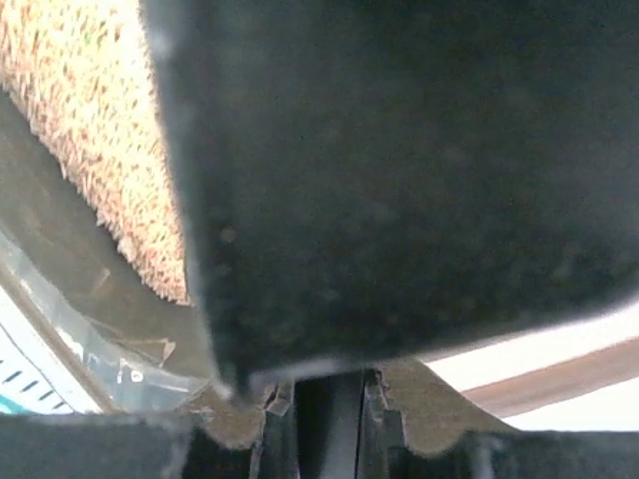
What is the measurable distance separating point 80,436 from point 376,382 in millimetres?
60

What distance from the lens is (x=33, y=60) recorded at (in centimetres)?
19.7

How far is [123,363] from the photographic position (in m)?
0.221

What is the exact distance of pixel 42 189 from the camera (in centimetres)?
20.9

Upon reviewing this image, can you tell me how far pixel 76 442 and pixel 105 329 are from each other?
0.656 ft

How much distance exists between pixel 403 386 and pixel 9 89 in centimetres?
18.8

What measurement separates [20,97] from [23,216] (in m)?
0.044

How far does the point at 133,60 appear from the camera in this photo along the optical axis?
0.661 feet

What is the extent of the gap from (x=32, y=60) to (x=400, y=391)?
181 millimetres

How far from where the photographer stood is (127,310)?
0.761 feet

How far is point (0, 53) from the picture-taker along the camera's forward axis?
0.194 metres

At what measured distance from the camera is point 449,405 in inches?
3.15

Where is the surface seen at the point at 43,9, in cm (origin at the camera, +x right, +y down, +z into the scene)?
(-9.2, -7.7, 18.8)

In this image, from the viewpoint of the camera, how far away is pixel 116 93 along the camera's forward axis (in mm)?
207

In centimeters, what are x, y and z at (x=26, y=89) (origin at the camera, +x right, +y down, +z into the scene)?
(-10.5, -5.4, 20.3)

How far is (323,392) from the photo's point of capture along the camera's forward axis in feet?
0.301

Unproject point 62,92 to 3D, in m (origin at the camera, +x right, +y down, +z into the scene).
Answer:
(-0.093, -0.053, 0.204)
